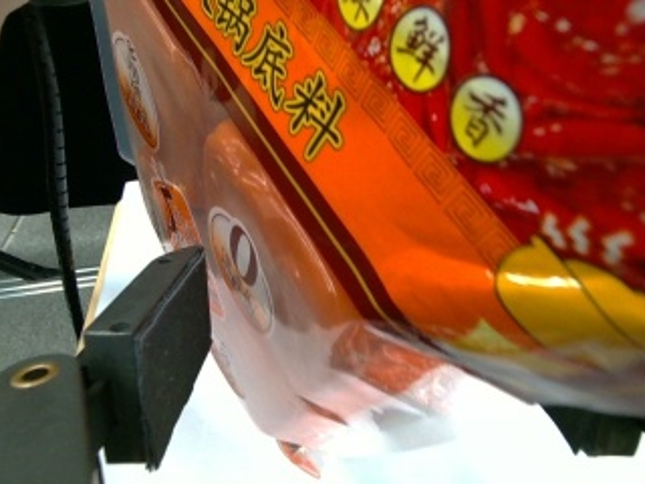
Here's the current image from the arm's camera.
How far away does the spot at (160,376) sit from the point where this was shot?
7.6 cm
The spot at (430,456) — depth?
22.7 cm
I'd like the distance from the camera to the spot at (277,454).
22.8 cm
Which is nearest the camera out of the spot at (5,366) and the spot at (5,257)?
the spot at (5,366)
